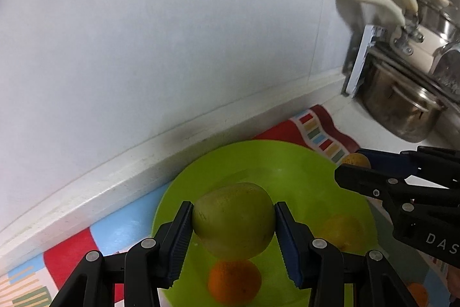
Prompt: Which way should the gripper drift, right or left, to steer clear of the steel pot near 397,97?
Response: Left.

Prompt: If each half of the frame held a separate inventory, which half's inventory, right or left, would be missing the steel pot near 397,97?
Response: Left.

